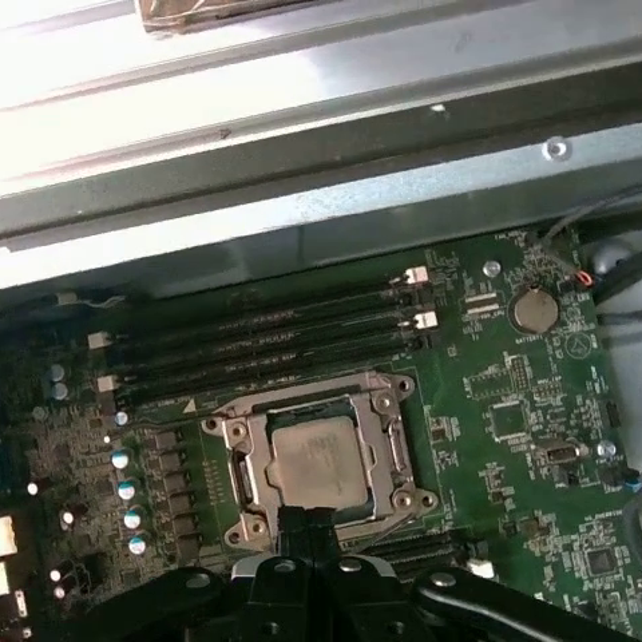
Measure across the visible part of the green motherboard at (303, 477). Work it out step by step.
Real size ~ 27.9 cm
Opposite edges: (34, 523), (618, 425)
Apparent size = sqrt((618 - 34)**2 + (523 - 425)**2) = 592 px
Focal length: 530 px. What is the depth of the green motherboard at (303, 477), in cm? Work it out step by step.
Depth = focal length * real size / apparent size = 530 * 27.9 / 592 = 25.0 cm
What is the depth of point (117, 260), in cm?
10.8
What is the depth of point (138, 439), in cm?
25.7
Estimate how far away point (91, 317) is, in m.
0.258
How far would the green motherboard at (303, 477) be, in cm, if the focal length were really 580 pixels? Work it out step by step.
Depth = focal length * real size / apparent size = 580 * 27.9 / 592 = 27.3 cm
